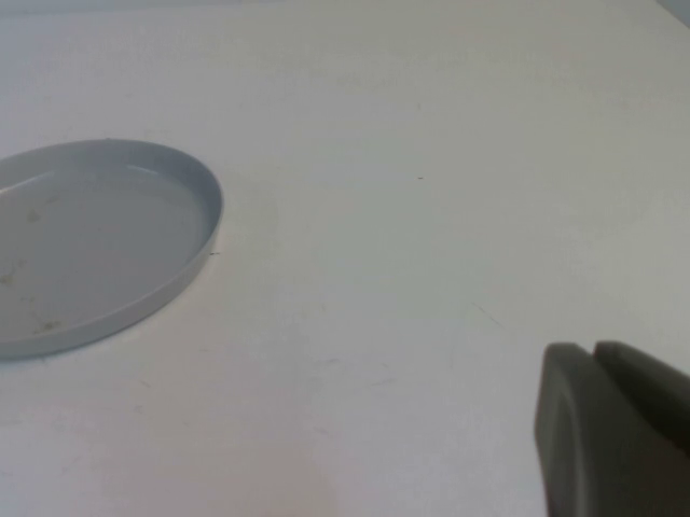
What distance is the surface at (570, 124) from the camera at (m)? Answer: roughly 0.483 m
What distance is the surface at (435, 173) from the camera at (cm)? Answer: roughly 43.7 cm
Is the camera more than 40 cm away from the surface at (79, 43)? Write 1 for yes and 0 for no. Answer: 1
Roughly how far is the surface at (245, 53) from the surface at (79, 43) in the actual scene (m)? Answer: roughly 0.164 m
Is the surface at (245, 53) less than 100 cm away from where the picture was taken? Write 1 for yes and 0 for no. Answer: 1
